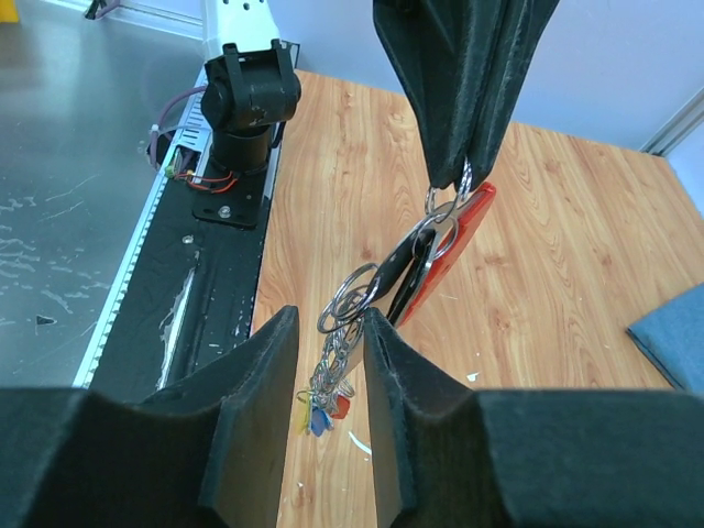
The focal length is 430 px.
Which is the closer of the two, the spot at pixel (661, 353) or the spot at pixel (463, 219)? The spot at pixel (463, 219)
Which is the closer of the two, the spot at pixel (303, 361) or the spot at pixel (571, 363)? The spot at pixel (303, 361)
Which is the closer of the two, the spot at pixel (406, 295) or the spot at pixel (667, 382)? The spot at pixel (406, 295)
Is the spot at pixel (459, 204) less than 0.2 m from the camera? Yes
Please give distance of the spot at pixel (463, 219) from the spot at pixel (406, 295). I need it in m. 0.031 m
